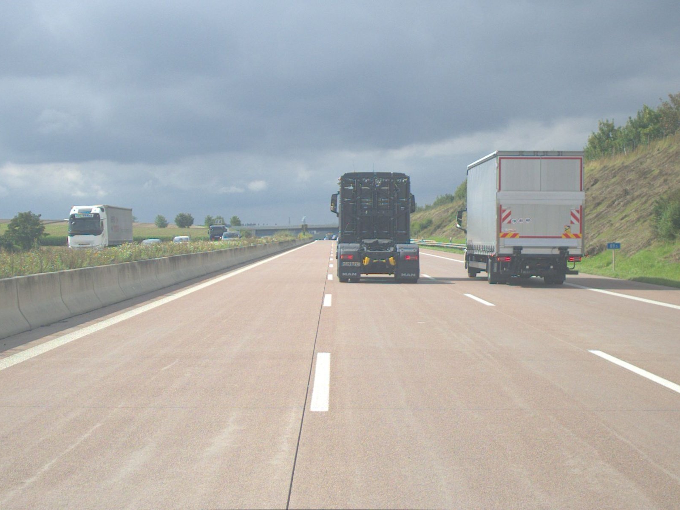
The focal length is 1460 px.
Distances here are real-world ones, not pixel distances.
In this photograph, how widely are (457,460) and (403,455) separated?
45 centimetres

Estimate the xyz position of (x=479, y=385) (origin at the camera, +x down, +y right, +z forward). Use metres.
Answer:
(1.30, 1.39, 14.59)

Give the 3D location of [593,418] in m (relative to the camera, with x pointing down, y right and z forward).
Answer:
(1.35, 2.11, 12.17)

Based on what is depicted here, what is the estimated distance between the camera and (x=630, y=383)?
588 inches

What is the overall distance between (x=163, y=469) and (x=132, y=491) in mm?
856

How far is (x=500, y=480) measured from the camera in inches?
353

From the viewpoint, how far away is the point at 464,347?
19.4 meters

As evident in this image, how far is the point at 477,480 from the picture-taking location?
910 centimetres

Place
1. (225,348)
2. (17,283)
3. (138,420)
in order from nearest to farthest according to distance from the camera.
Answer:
(138,420)
(225,348)
(17,283)

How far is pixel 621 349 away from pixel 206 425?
8998mm

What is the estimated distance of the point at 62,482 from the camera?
8.86 metres

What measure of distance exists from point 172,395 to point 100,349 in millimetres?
5120

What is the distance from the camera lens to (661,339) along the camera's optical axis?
21.1m

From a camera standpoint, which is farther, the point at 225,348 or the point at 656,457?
the point at 225,348

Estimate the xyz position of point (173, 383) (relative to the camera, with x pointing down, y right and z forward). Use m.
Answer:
(1.28, -1.67, 14.63)

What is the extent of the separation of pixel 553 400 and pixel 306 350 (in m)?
5.68

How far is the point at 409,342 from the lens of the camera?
2004 centimetres

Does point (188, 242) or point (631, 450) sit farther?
point (188, 242)

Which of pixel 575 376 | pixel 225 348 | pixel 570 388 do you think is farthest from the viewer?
pixel 225 348

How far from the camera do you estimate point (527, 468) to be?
9626 millimetres

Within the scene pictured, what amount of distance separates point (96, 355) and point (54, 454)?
7839mm

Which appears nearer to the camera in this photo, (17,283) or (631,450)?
(631,450)

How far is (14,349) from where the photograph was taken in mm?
18498
